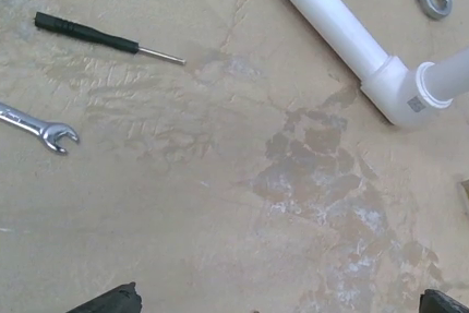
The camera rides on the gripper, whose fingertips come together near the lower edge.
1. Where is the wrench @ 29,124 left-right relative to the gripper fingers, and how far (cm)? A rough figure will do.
For the wrench @ 29,124: 13 cm to the left.
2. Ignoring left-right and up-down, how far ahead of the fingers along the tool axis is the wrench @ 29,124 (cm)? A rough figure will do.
Looks like 11 cm.
